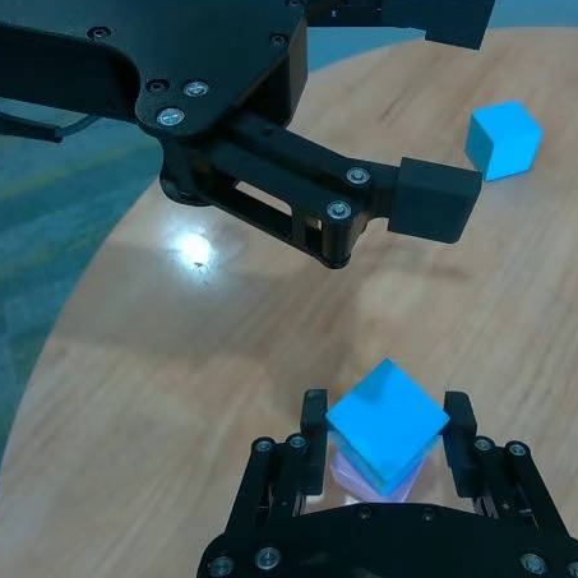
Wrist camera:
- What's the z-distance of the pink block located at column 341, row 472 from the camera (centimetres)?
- Approx. 19.6 centimetres
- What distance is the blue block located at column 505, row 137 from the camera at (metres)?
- Approx. 0.283 metres
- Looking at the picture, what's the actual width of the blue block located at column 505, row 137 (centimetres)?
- Approx. 4.5 centimetres
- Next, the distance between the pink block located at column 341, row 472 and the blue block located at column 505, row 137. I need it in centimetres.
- Approx. 20.0 centimetres
